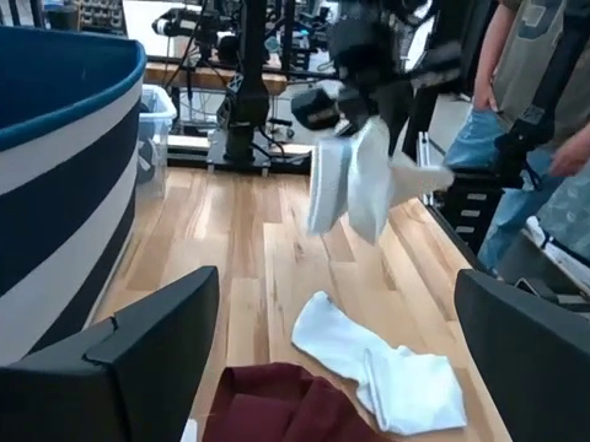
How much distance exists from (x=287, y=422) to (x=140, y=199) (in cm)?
52.8

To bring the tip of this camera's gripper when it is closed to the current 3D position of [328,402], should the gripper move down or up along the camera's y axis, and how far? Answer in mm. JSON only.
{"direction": "down", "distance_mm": 140}

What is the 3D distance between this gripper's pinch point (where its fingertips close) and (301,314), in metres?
0.39

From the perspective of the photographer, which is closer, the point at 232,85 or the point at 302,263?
the point at 302,263

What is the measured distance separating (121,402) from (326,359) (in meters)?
0.40

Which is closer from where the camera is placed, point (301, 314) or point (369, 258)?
point (301, 314)

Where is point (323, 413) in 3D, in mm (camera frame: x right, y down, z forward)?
(25, 165, 338)

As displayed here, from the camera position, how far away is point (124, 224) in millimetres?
526

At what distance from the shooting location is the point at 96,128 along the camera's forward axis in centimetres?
30.5

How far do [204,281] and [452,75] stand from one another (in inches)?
14.98

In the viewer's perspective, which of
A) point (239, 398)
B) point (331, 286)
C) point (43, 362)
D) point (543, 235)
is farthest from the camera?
point (543, 235)

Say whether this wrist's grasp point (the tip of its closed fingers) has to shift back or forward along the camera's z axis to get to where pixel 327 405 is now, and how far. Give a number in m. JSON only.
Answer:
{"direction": "forward", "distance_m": 0.236}

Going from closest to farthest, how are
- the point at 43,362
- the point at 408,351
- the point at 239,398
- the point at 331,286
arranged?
the point at 43,362, the point at 239,398, the point at 408,351, the point at 331,286

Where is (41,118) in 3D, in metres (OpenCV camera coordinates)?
(-0.149, -0.060, 0.236)

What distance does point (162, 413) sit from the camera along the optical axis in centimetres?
7.5

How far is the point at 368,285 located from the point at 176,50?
1837 mm

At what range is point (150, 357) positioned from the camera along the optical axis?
0.230 feet

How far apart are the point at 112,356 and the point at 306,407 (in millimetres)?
313

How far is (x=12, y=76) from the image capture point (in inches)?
19.91

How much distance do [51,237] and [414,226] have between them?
601 millimetres

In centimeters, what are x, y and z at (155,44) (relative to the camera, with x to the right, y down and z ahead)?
(-67.4, -85.2, 193.7)

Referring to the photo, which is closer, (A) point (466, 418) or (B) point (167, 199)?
(A) point (466, 418)

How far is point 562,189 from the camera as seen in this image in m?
2.64

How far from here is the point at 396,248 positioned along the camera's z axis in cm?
66.0

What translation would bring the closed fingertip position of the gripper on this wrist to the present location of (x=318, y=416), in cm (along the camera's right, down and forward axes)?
(0.8, 14.6, 22.5)

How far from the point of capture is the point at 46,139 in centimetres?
24.3

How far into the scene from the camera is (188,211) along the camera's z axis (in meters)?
0.70
